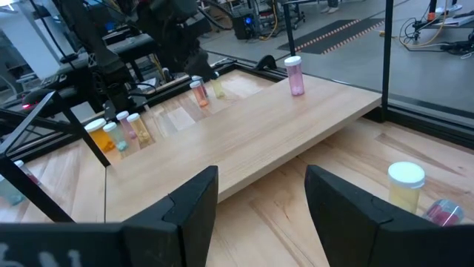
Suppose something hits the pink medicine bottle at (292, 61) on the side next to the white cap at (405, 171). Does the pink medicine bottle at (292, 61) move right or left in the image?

Left

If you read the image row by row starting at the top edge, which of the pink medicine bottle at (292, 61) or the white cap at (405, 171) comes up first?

The pink medicine bottle

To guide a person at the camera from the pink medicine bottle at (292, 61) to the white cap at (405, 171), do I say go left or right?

Right

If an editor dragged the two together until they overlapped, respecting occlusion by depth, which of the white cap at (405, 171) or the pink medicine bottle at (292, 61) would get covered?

The pink medicine bottle

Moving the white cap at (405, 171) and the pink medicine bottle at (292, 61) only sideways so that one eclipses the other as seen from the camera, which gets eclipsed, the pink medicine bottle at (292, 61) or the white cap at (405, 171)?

The pink medicine bottle

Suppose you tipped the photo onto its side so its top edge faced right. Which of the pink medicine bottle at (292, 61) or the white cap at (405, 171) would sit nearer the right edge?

The pink medicine bottle

